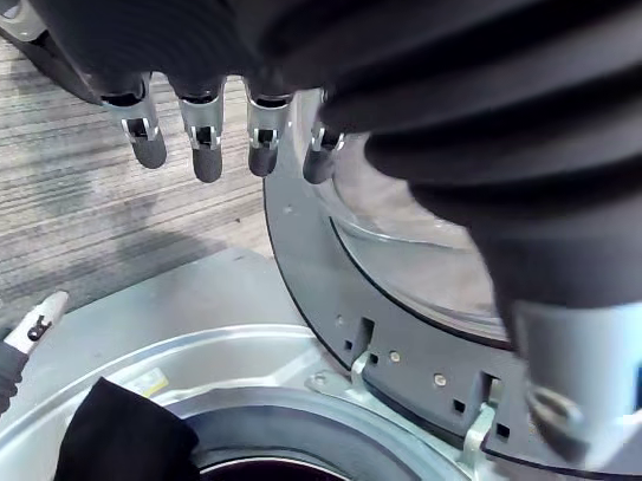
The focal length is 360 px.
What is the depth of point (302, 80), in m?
0.076
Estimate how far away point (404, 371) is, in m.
0.299
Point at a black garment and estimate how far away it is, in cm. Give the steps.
Position in the image: (120, 436)
Edges: (67, 429), (190, 429)
Span in the image = 190 - 67 = 123 px
True span ≈ 9.8 cm
Depth = focal length * true span / span in the image = 360 * 9.8 / 123 = 28.7 cm
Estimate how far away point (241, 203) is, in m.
0.693
